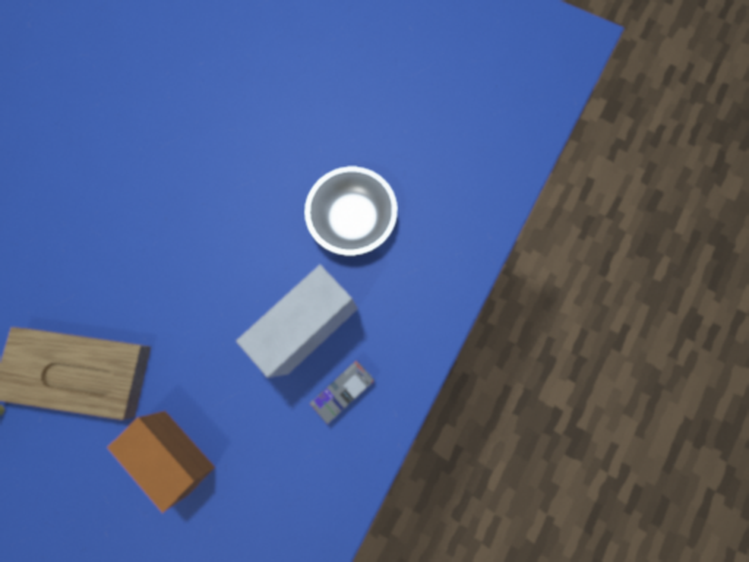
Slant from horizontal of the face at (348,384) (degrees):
0
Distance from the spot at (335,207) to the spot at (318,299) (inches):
5.0
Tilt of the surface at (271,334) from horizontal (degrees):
0
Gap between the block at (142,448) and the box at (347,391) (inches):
4.3
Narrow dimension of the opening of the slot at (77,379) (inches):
0.9
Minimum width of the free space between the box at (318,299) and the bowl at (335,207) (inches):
1.0
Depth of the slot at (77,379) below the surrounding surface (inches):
0.2
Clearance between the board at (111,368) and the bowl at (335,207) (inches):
7.7
